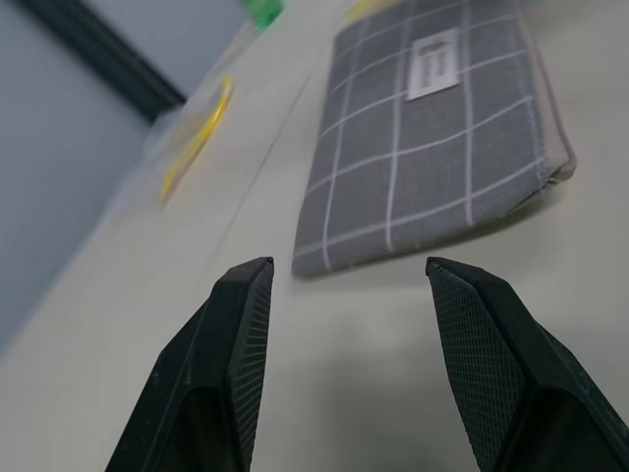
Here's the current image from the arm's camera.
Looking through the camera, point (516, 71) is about 177 millimetres away.
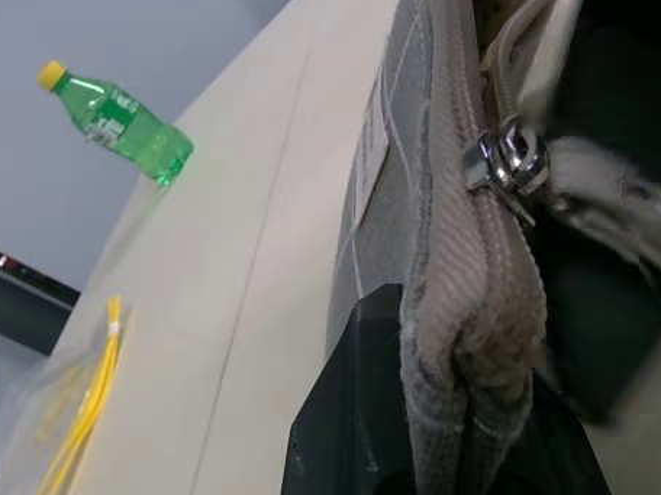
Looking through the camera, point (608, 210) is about 75 millimetres away.
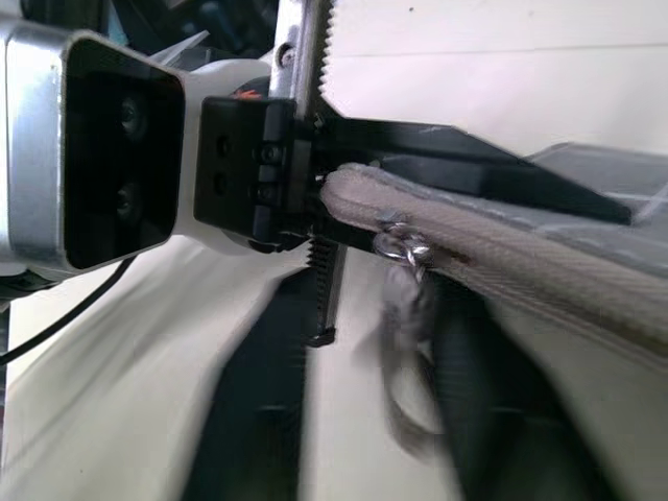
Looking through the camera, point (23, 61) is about 65 millimetres away.
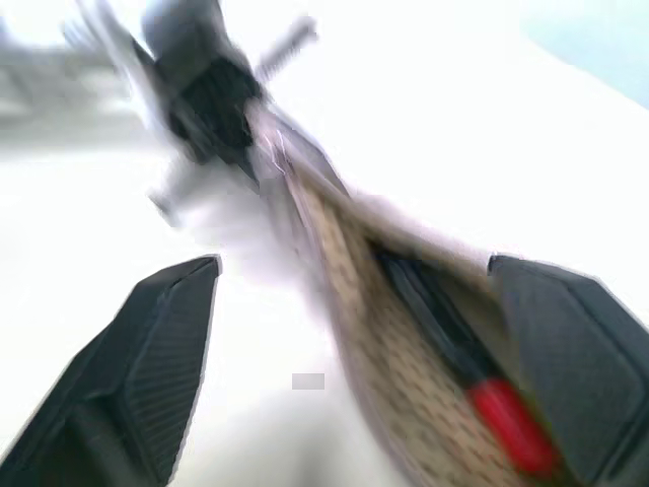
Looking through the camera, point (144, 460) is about 62 millimetres away.
